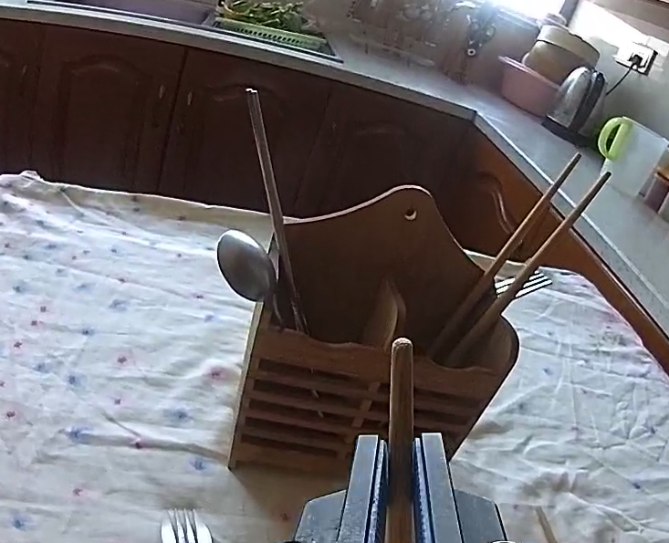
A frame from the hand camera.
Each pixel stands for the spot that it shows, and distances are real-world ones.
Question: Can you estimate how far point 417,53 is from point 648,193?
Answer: 827 mm

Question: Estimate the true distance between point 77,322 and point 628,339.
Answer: 619 mm

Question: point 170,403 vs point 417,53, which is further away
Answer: point 417,53

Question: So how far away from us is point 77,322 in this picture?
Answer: 401 mm

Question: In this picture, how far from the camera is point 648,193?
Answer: 1150 mm

